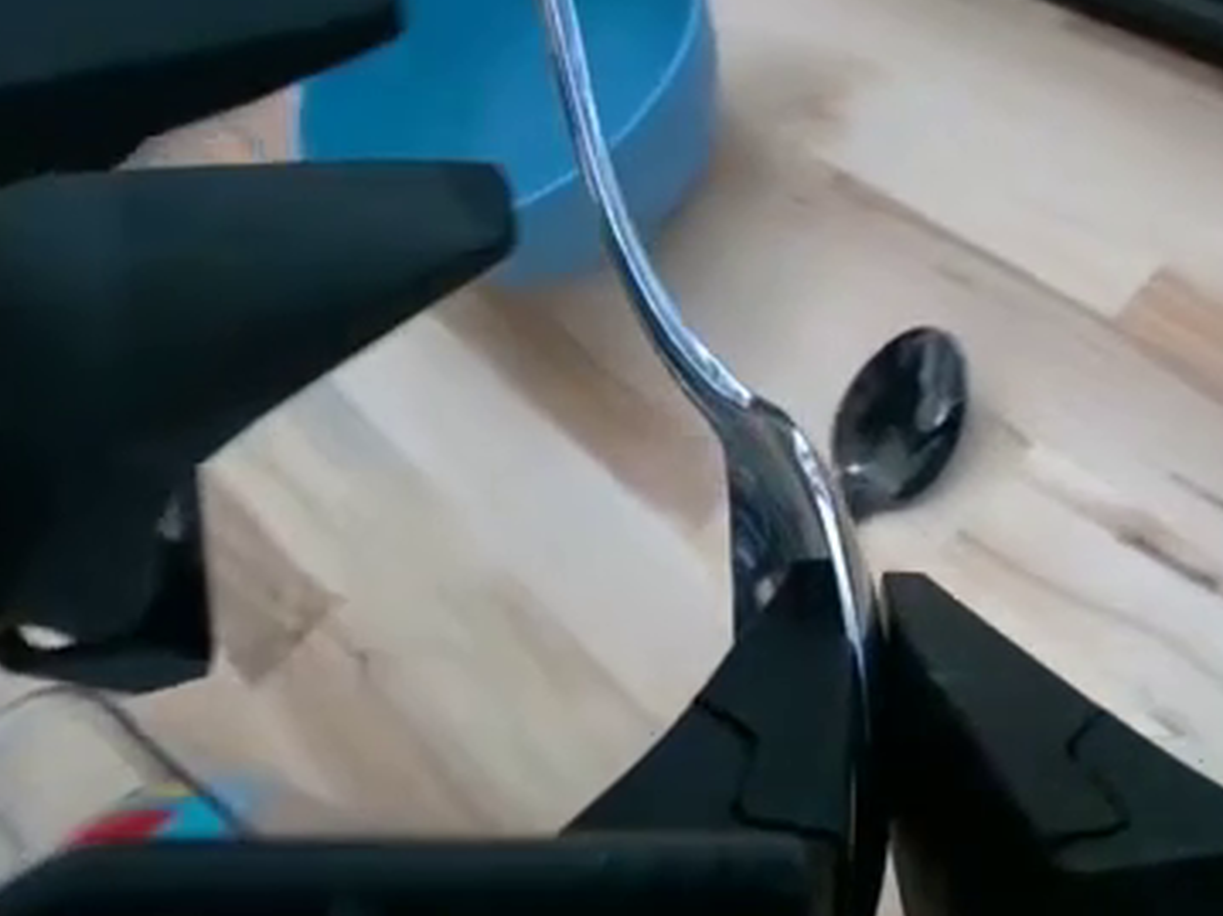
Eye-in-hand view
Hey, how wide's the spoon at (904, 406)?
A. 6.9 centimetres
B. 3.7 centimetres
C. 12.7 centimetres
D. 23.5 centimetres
B.
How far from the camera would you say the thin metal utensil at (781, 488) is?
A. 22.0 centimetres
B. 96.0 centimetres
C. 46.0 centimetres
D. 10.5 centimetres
D.
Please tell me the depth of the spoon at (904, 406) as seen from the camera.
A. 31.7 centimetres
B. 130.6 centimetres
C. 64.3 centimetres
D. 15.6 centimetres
A.
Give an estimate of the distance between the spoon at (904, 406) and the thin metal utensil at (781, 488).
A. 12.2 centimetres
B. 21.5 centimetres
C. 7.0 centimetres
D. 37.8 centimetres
B.
